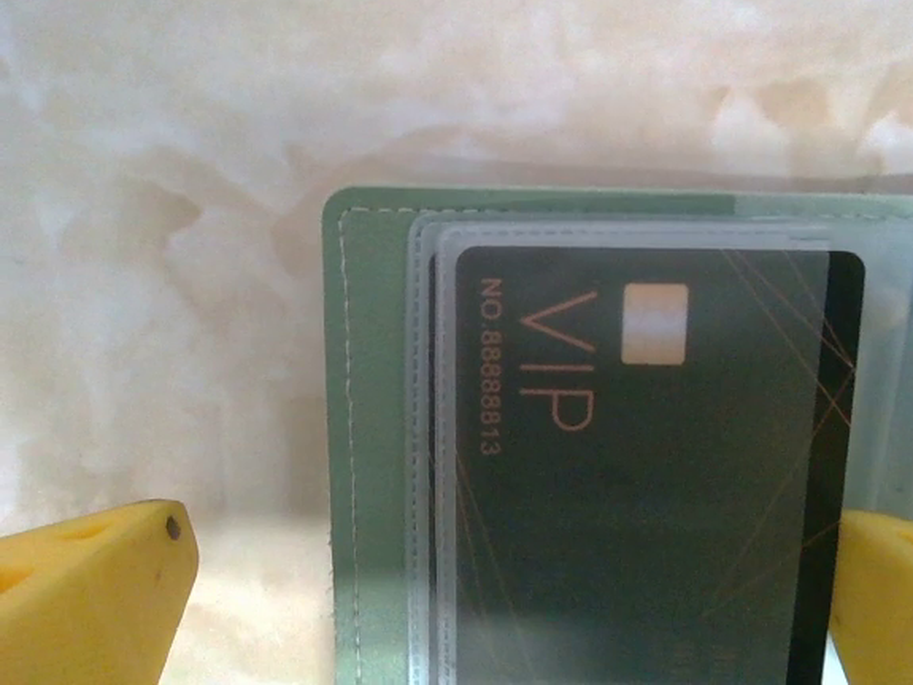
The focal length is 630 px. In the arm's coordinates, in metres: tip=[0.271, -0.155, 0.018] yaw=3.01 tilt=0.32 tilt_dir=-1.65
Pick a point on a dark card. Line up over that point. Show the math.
Dark card: pixel (654, 398)
Where the gripper would land: (503, 537)
Gap right in the image: about 0.020 m
Gap up in the image: about 0.023 m
Image right, in the arm's axes = (cos(yaw), sin(yaw)) = (cos(3.01), sin(3.01)) = (-0.991, 0.131)
Image up, in the arm's axes = (-sin(yaw), cos(yaw)) = (-0.131, -0.991)
Move = gap right * image right + gap up * image up = 0.020 * (-0.991, 0.131) + 0.023 * (-0.131, -0.991) = (-0.023, -0.020) m
Goal = tip + move = (0.271, -0.155) + (-0.023, -0.020) = (0.248, -0.175) m
Length of the move = sqrt((-0.023)^2 + (-0.020)^2) = 0.030 m
Lined up already (within 0.02 m)? 0.030 >= 0.02, so no
